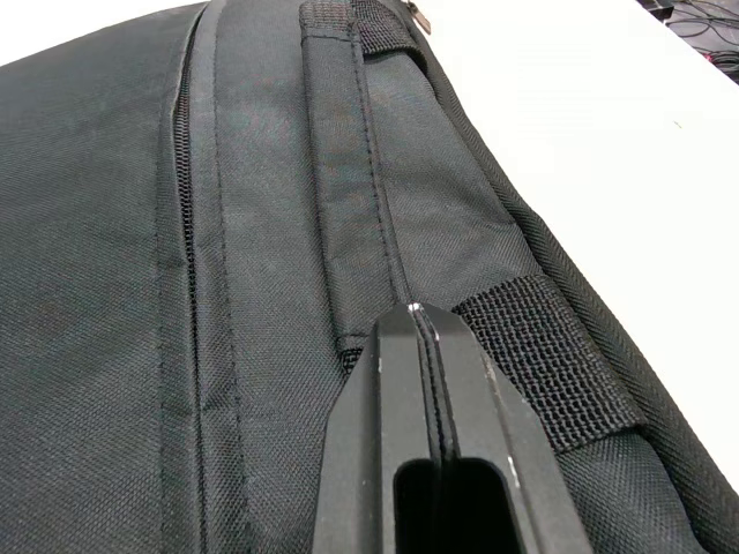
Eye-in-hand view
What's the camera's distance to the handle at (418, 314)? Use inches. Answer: 3.4 inches.
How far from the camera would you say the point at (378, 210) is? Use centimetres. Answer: 11.5 centimetres.
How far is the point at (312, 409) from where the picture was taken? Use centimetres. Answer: 9.1 centimetres.
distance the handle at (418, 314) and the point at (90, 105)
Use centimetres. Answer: 14.8 centimetres.
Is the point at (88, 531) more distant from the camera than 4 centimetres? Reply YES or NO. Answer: YES.
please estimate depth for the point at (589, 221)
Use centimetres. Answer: 15.0 centimetres.
